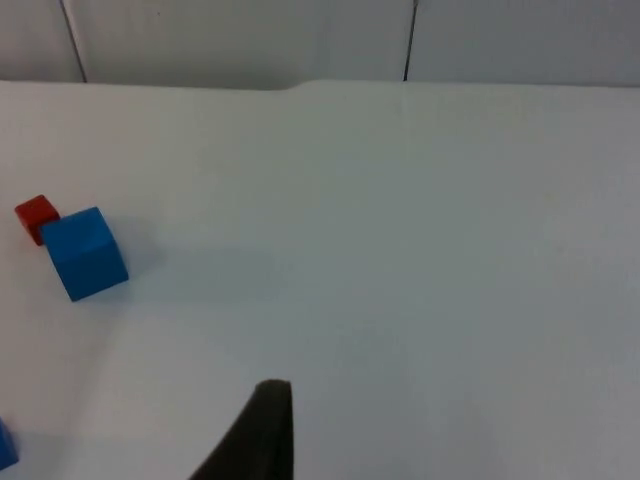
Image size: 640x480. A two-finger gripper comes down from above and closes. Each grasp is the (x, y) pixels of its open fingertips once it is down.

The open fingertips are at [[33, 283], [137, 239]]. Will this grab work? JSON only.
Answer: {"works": true}

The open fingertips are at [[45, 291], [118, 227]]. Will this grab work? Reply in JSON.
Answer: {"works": true}

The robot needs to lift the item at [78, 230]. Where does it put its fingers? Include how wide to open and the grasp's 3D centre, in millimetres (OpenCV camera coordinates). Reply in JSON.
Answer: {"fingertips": [[43, 275], [127, 243]], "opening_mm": 71, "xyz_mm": [-197, 1, 520]}

